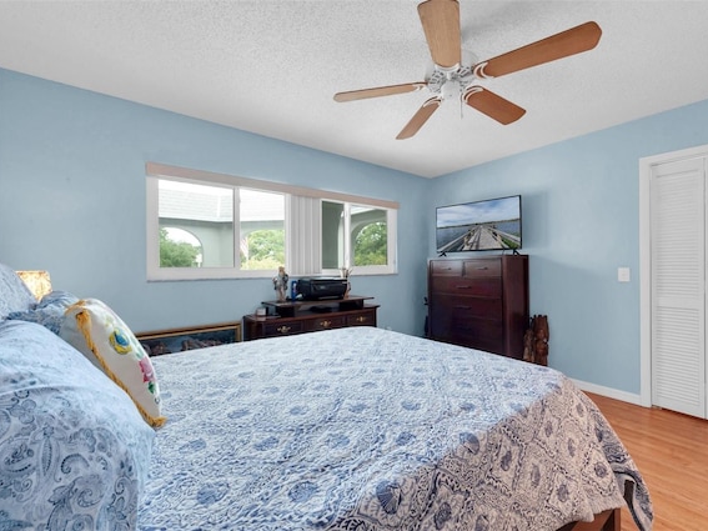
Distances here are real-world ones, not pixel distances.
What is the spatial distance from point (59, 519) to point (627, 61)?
3039mm

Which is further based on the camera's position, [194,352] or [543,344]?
[543,344]

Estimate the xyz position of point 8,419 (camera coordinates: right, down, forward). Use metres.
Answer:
(-0.49, 0.22, 0.48)

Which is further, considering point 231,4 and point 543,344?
point 543,344

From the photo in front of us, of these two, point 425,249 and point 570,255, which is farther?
point 425,249

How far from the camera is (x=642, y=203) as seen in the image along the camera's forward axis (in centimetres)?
292

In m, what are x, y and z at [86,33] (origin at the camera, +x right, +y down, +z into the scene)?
(-1.43, -1.24, 1.82)

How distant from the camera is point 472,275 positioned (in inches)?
147

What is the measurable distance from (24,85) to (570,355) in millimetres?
4908

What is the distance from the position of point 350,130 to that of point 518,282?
2306 millimetres

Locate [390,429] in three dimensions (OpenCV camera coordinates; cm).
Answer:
(10, 47, 98)

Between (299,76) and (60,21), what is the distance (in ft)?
4.08

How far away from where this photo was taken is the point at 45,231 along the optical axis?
7.53ft

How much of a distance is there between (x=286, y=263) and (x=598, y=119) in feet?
10.1

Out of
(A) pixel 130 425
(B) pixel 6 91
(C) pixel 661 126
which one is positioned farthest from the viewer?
(C) pixel 661 126

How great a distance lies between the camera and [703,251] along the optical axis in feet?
8.74

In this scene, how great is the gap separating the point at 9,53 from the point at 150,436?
259 cm

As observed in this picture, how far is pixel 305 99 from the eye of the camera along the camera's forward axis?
2523 mm

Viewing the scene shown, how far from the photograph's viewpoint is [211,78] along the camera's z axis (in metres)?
2.25

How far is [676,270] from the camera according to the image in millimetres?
2807

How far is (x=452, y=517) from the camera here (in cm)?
82

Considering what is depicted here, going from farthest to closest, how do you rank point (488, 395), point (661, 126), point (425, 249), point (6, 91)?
point (425, 249)
point (661, 126)
point (6, 91)
point (488, 395)

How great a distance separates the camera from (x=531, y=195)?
3.70 meters
